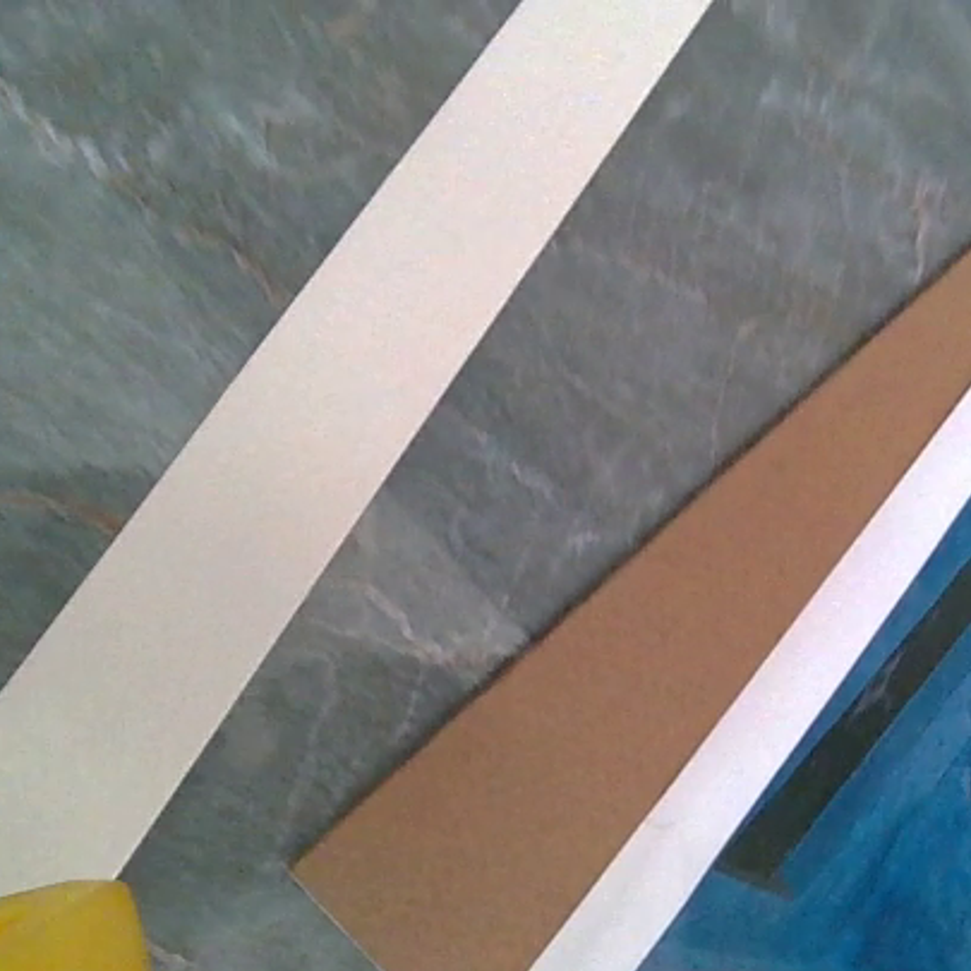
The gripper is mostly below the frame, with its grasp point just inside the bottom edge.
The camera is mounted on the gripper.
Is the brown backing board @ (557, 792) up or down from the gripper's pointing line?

Down

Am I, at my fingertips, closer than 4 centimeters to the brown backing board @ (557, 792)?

No

